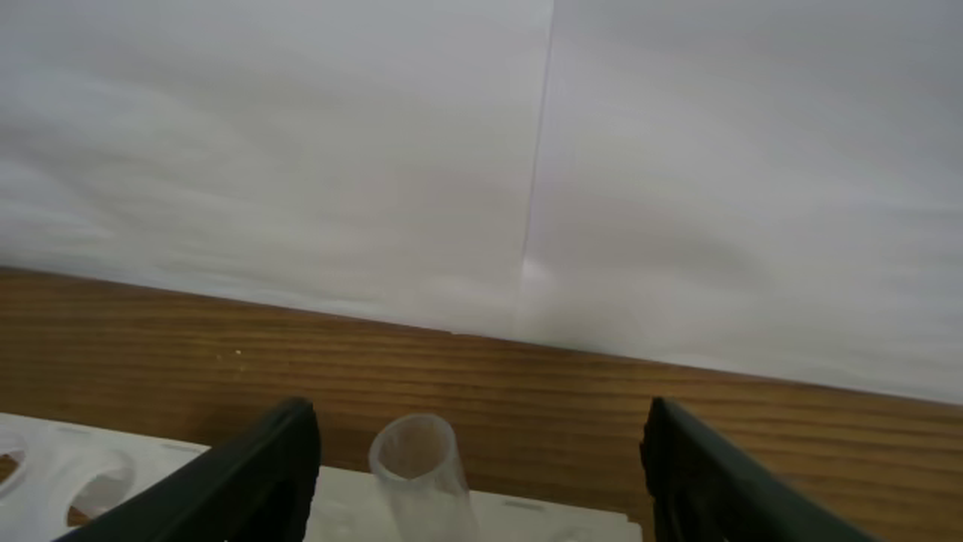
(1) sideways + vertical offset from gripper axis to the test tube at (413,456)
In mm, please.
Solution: Shift 33 millimetres left and 110 millimetres down.
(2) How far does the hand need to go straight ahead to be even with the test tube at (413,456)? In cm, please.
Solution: About 8.9 centimetres.
